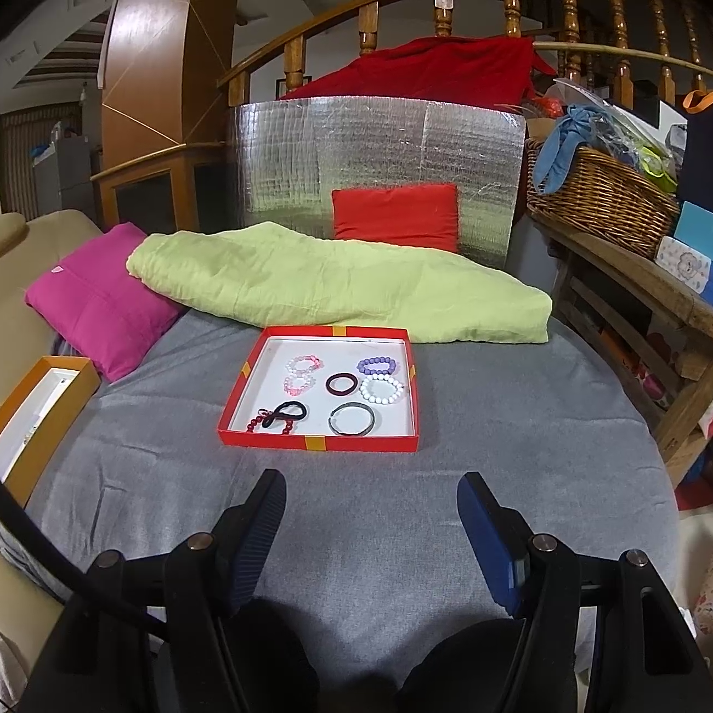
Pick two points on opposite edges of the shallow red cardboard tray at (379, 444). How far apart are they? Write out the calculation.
Actual span ≈ 28.2 cm
Edges: (233, 386), (416, 390)
Span in pixels = sqrt((416 - 233)^2 + (390 - 386)^2) = 183 px
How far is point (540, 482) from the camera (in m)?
0.388
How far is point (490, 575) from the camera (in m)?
0.077
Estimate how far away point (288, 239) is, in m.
0.811
